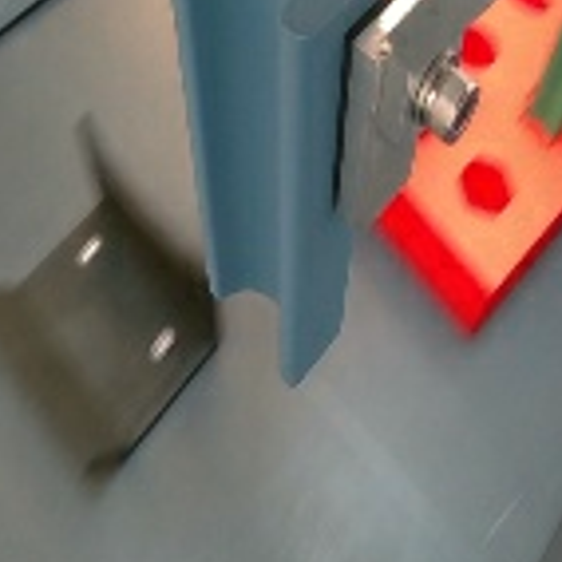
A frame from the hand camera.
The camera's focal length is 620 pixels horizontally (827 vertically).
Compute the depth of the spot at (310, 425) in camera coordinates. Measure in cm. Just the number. 39.3
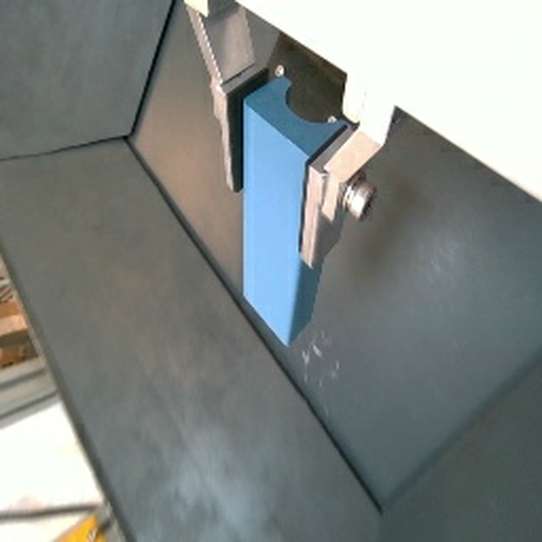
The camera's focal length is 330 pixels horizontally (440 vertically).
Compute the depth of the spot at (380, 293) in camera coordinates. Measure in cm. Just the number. 32.4
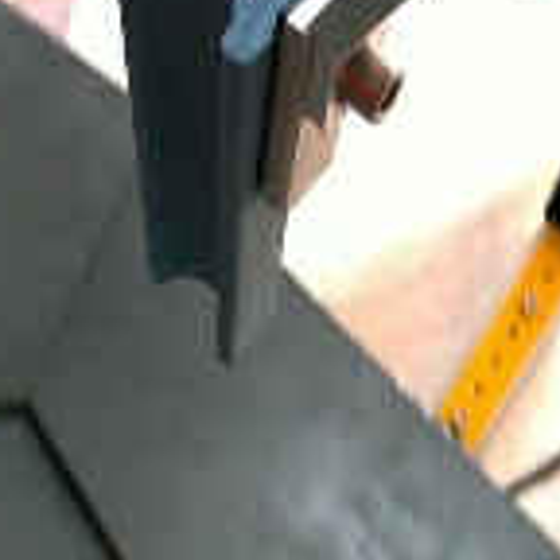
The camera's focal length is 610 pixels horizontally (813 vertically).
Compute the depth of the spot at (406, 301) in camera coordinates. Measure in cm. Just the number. 55.0
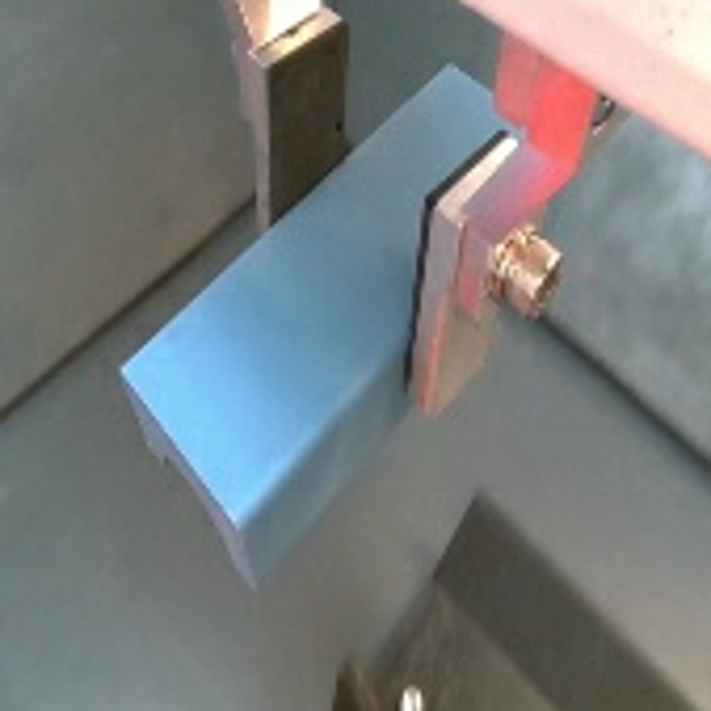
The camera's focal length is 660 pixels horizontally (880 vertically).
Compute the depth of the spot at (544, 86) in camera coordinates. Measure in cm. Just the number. 10.5
